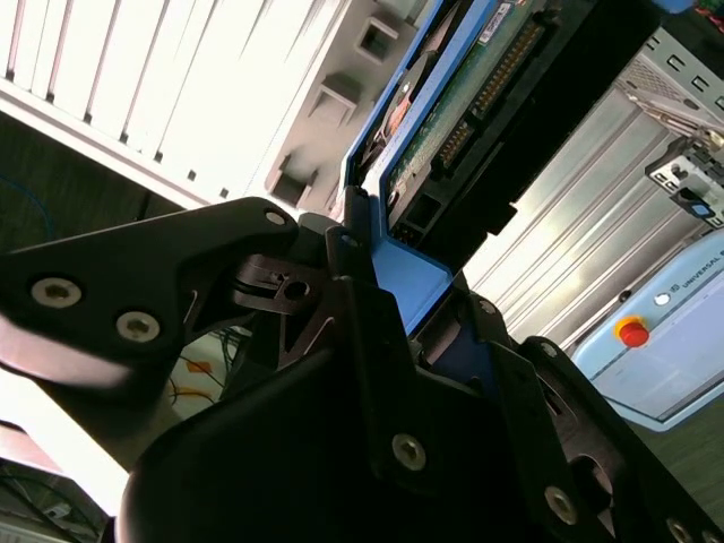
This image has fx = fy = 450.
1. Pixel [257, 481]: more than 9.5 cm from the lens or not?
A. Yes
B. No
B.
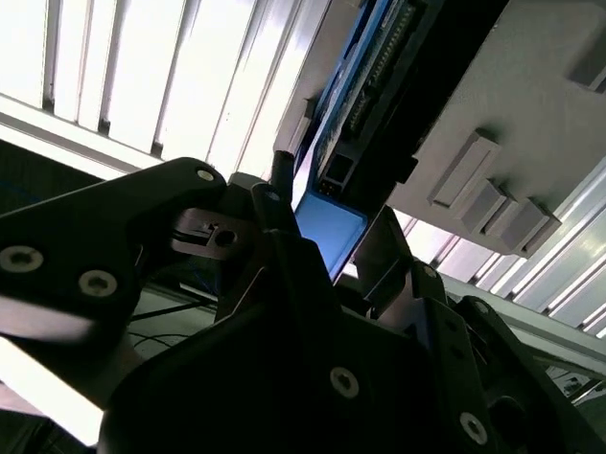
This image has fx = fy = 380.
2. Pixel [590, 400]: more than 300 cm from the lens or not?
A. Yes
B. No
B.
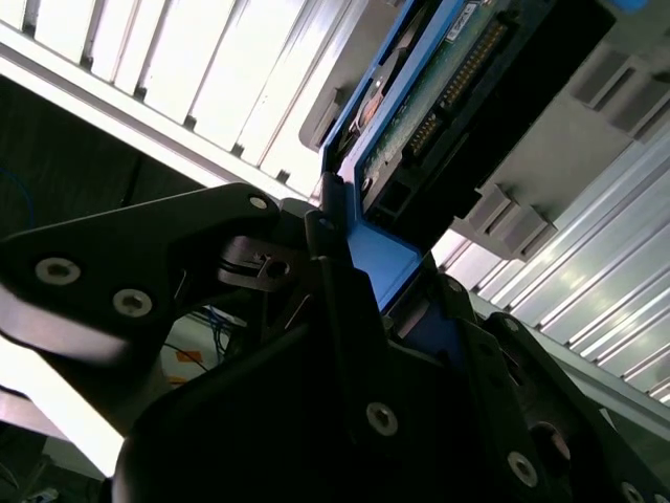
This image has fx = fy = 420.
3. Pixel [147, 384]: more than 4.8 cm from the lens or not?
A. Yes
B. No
A.
